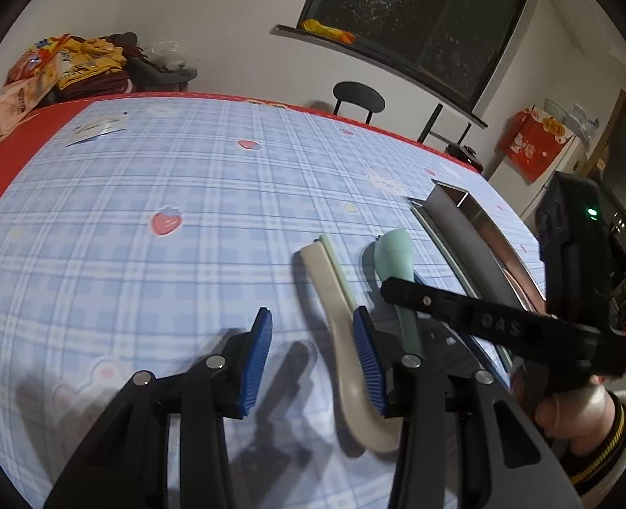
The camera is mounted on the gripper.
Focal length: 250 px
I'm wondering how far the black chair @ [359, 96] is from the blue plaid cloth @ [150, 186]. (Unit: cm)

105.9 centimetres

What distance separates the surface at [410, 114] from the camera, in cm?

125.6 centimetres

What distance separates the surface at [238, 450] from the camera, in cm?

9.1 centimetres

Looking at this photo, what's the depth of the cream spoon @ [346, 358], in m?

0.139 metres

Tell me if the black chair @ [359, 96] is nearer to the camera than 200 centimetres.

Yes

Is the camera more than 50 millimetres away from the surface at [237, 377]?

Yes

